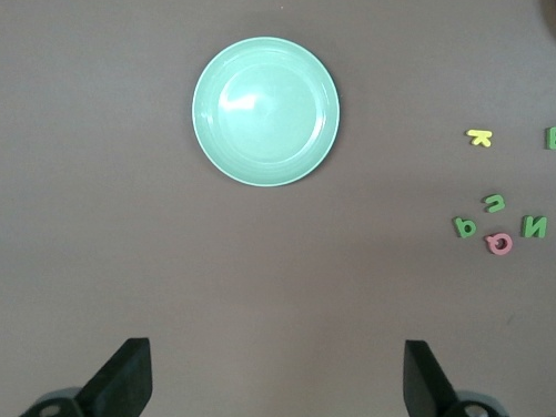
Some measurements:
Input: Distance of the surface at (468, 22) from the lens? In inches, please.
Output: approx. 22.4 in
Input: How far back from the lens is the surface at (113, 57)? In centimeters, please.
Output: approx. 60.7 cm
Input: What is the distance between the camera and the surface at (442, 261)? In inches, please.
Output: approx. 24.8 in
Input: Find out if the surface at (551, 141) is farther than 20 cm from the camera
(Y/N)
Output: Y
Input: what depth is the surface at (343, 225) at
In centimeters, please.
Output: approx. 62.9 cm
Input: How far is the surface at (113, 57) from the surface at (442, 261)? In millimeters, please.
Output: approx. 555 mm
